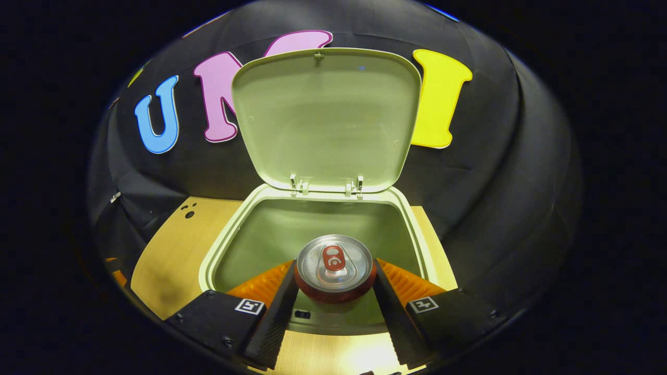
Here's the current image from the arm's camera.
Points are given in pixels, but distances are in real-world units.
Length of the straight line joining the spot at column 432, row 238 and the spot at column 471, row 177?
Answer:
About 274 mm.
Estimate the distance between the camera and the spot at column 471, row 223.
Answer:
455 mm or so.
Which one is more distant from the lens: the spot at column 471, row 177 or the spot at column 333, row 191?
Answer:
Looks like the spot at column 471, row 177.
